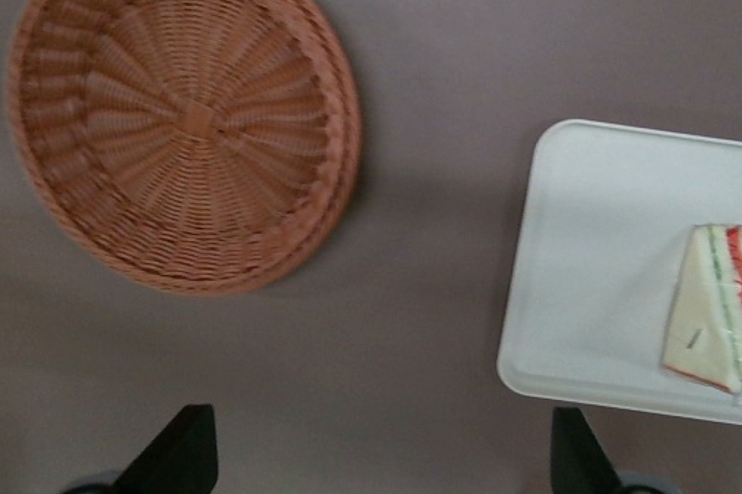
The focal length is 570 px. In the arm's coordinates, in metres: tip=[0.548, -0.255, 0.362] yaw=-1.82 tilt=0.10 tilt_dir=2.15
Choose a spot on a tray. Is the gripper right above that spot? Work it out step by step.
Tray: at (619, 193)
Going straight down, the gripper lands at: (442, 192)
Gap right in the image: about 0.156 m
Gap up in the image: about 0.000 m
Image right, in the arm's axes = (cos(yaw), sin(yaw)) = (cos(-1.82), sin(-1.82)) = (-0.247, -0.969)
Image up, in the arm's axes = (-sin(yaw), cos(yaw)) = (0.969, -0.247)
Move = gap right * image right + gap up * image up = 0.156 * (-0.247, -0.969) + 0.000 * (0.969, -0.247) = (-0.039, -0.151) m
New position = tip + move = (0.548, -0.255) + (-0.039, -0.151) = (0.509, -0.406) m
Distance to move = sqrt((-0.039)^2 + (-0.151)^2) = 0.156 m
Lined up (within 0.02 m)? 0.156 >= 0.02, so no
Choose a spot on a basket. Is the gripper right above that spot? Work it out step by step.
Basket: at (183, 100)
Going straight down, the gripper lands at: (442, 192)
Gap right in the image: about -0.222 m
Gap up in the image: about 0.083 m
Image right, in the arm's axes = (cos(yaw), sin(yaw)) = (cos(-1.82), sin(-1.82)) = (-0.247, -0.969)
Image up, in the arm's axes = (-sin(yaw), cos(yaw)) = (0.969, -0.247)
Move = gap right * image right + gap up * image up = -0.222 * (-0.247, -0.969) + 0.083 * (0.969, -0.247) = (0.135, 0.195) m
New position = tip + move = (0.548, -0.255) + (0.135, 0.195) = (0.683, -0.060) m
Distance to move = sqrt(0.135^2 + 0.195^2) = 0.237 m
Lined up (within 0.02 m)? 0.237 >= 0.02, so no
